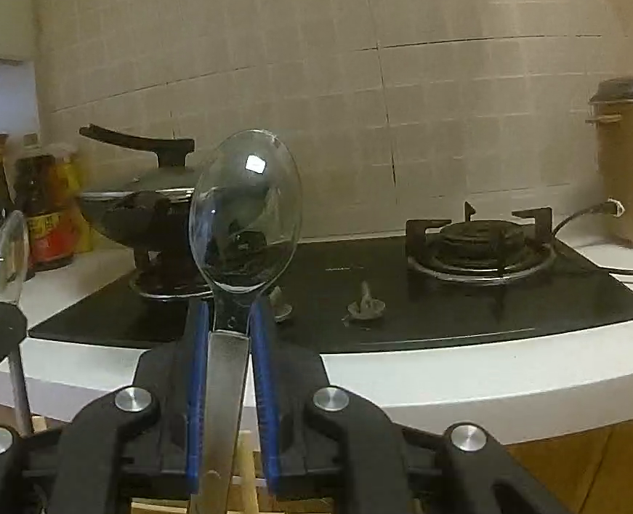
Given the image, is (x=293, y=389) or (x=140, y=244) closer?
(x=293, y=389)

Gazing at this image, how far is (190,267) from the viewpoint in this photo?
630 millimetres

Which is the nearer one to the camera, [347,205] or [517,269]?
[517,269]

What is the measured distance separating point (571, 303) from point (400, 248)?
329 millimetres

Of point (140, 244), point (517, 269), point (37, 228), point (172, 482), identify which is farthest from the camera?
point (37, 228)

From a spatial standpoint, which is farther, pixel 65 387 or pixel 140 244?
pixel 140 244

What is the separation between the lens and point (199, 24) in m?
0.820

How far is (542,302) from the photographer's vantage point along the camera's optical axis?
44.6 cm

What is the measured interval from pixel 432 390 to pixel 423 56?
67.3 centimetres

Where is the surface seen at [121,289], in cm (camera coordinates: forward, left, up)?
(63.5, 29.3, -5.5)

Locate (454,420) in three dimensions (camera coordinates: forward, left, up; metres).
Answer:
(0.320, -0.110, -0.127)

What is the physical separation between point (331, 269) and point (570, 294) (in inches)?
13.23

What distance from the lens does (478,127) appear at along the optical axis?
2.669 ft

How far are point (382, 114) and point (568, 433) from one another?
2.204ft

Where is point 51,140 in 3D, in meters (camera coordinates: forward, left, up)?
(0.932, 0.645, 0.279)

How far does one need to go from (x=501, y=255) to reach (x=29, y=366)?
1.898 ft

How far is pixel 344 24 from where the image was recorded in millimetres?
790

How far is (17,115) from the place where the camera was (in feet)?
2.935

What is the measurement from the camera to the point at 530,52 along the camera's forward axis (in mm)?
755

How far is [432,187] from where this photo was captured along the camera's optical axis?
0.857 meters

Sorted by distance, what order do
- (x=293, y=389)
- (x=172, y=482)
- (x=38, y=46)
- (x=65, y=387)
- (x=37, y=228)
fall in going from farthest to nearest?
1. (x=38, y=46)
2. (x=37, y=228)
3. (x=65, y=387)
4. (x=293, y=389)
5. (x=172, y=482)

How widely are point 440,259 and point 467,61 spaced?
1.433 feet

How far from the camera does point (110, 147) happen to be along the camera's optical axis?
0.919 meters
